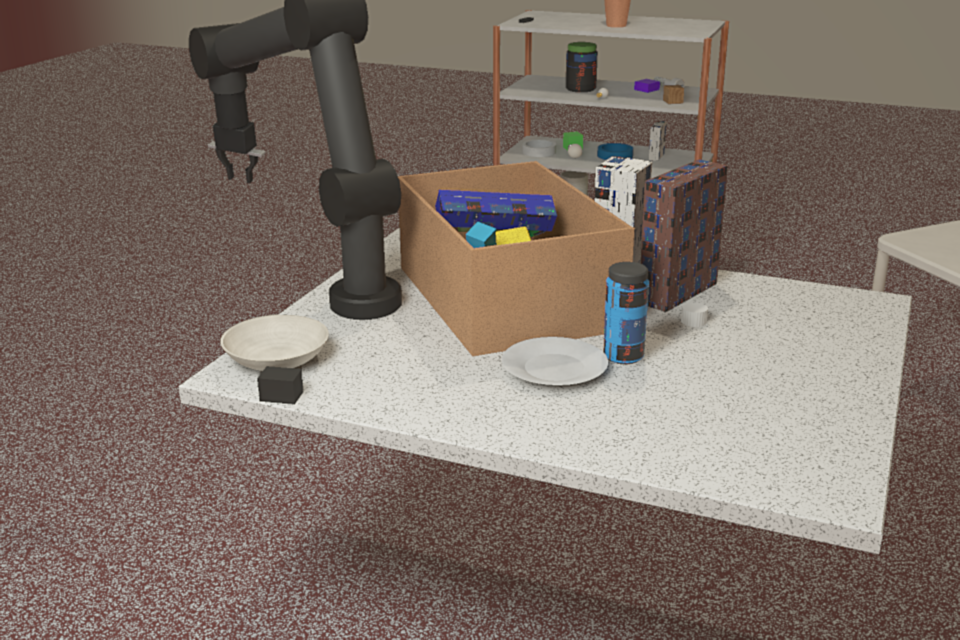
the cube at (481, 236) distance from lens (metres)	1.69
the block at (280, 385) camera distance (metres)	1.49
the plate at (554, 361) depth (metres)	1.61
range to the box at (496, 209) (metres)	1.79
